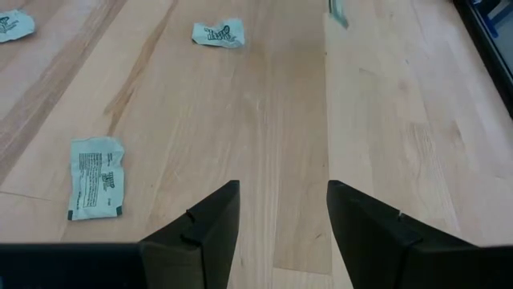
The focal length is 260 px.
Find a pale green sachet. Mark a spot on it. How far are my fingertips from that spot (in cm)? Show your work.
Where the fingertips would meet: at (283, 190), depth ≈ 10.9 cm
Pale green sachet: at (97, 152), depth ≈ 18.8 cm
Forward = object depth - fingertip depth = 18.8 - 10.9 = 7.9 cm
Right of the fingertips ≈ -12.8 cm
Down from the fingertips ≈ -1.4 cm
Distance = √(forward² + right² + down²) = √(7.9² + (-12.8)² + (-1.4)²) = 15.1 cm
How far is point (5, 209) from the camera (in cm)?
15.9
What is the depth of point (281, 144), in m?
0.240
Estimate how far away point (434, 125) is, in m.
0.318
